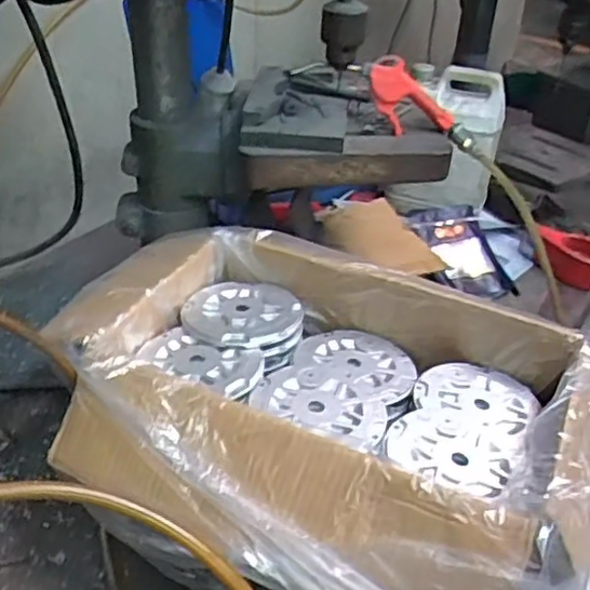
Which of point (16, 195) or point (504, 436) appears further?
point (16, 195)

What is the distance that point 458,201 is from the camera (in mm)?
1229

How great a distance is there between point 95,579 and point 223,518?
208 mm

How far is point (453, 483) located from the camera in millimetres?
622

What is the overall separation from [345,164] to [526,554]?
478 mm

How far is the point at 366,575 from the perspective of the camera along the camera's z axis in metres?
0.55

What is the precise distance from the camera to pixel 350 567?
556mm

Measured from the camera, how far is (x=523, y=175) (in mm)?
1440

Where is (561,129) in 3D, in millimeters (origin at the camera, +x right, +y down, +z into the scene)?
(656, -408, 1744)

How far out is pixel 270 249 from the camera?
33.34 inches

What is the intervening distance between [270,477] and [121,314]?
0.24 metres

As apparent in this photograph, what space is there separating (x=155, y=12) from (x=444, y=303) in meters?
0.46

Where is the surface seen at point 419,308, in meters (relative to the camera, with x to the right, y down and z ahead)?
(0.139, 0.015, 0.784)

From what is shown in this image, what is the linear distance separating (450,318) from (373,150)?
0.22 m

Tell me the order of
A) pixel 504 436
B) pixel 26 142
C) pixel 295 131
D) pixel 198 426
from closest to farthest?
1. pixel 198 426
2. pixel 504 436
3. pixel 295 131
4. pixel 26 142

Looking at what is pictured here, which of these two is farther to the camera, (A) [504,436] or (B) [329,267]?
(B) [329,267]

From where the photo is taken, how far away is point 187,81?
0.93 m

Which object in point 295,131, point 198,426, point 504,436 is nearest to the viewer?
point 198,426

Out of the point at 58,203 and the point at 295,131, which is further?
the point at 58,203

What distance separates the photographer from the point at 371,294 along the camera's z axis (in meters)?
0.80

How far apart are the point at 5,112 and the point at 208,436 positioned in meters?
0.83

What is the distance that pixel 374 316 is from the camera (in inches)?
31.97

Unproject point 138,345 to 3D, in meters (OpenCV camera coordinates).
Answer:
(-0.166, 0.054, 0.747)
